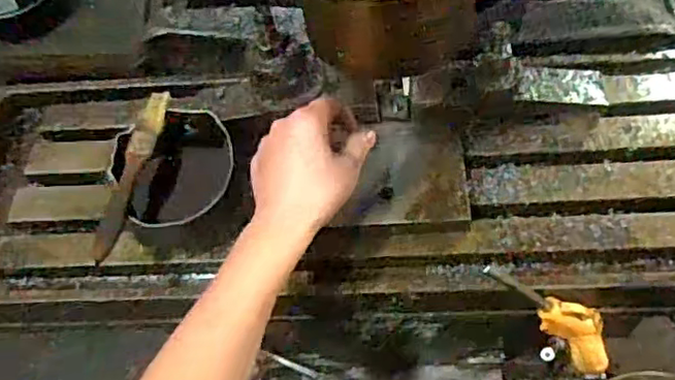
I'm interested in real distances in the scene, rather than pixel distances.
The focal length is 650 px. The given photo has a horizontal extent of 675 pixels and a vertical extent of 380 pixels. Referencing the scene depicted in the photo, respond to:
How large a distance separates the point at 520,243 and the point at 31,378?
419 millimetres

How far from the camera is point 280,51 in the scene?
1.682 ft

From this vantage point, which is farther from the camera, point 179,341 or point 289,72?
point 289,72

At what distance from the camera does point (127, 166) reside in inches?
20.22

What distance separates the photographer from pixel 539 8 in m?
0.609

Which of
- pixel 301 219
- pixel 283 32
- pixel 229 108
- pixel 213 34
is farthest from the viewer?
pixel 213 34

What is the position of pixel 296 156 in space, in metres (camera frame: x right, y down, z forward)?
(-0.028, -0.023, 0.446)

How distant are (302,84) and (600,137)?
10.15 inches

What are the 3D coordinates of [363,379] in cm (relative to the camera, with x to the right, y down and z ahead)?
(2.6, 18.3, 63.1)

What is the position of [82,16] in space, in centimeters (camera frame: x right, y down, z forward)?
(-53.8, -36.7, 138.5)

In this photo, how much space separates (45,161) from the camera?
623mm

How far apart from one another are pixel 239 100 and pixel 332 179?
16.3cm

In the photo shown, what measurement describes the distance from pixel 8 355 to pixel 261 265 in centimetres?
27.8

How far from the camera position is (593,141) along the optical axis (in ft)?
1.808

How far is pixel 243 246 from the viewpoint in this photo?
16.42 inches

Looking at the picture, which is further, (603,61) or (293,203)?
(603,61)

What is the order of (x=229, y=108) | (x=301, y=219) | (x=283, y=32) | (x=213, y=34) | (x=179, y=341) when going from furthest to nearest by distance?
(x=213, y=34) > (x=229, y=108) > (x=283, y=32) > (x=301, y=219) > (x=179, y=341)

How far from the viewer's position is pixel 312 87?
0.529 meters

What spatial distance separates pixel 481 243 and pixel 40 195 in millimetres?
399

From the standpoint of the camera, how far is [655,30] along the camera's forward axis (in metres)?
0.593

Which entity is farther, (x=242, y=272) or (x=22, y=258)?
(x=22, y=258)

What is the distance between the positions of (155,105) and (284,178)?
6.16 inches

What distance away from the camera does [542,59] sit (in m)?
0.601
